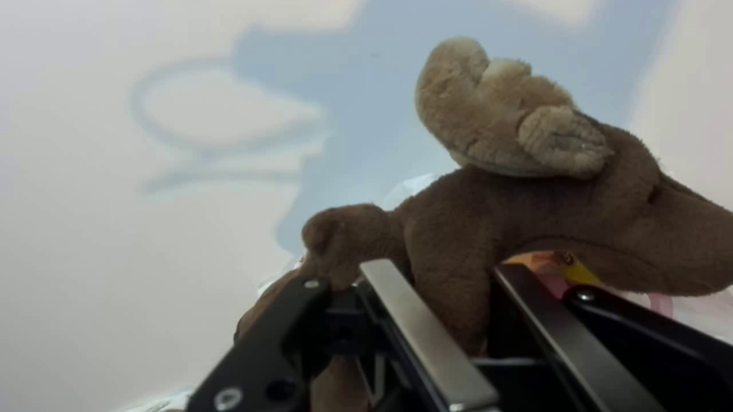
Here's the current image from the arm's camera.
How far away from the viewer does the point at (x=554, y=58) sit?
Roughly 342 millimetres.

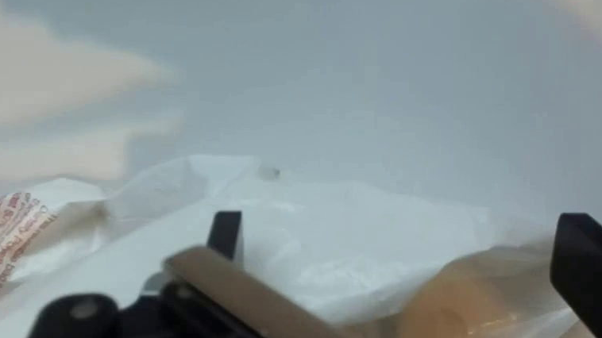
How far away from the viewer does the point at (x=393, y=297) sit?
Roughly 161 millimetres.

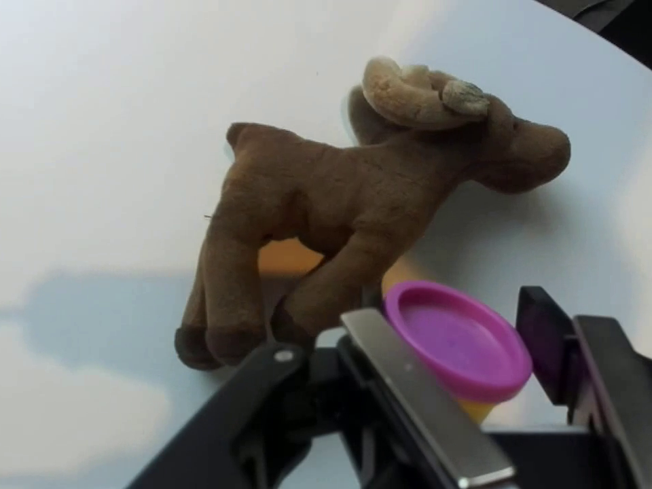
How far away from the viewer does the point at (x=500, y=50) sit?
Roughly 312 millimetres.

